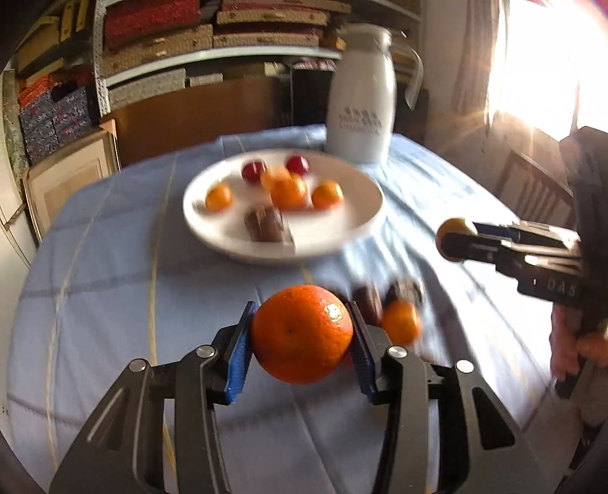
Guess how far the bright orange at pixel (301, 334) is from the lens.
3.4 in.
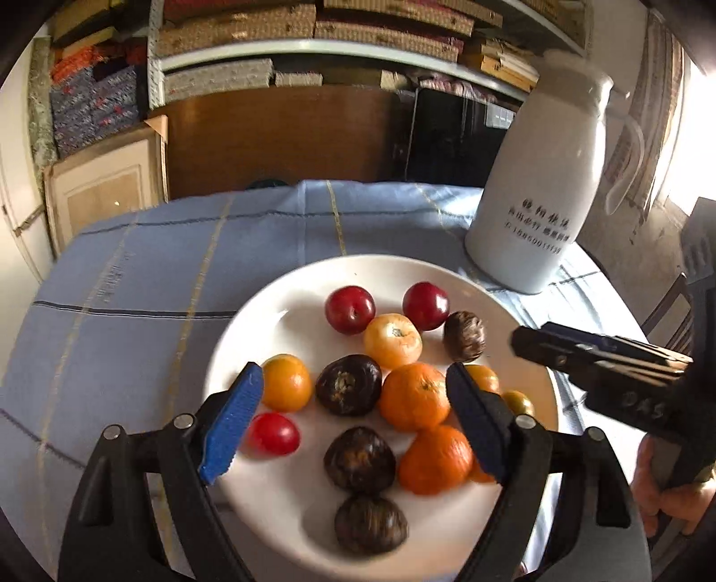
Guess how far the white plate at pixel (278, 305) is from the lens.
8.3 in.
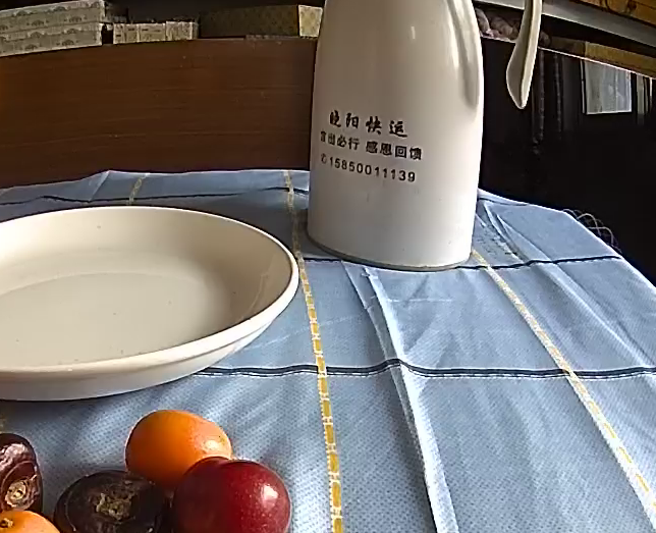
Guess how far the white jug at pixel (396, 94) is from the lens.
16.5 in.
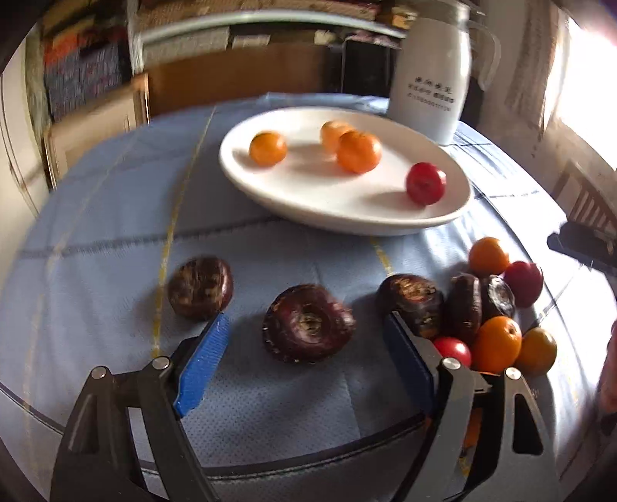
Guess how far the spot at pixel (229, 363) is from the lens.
4.4 in.
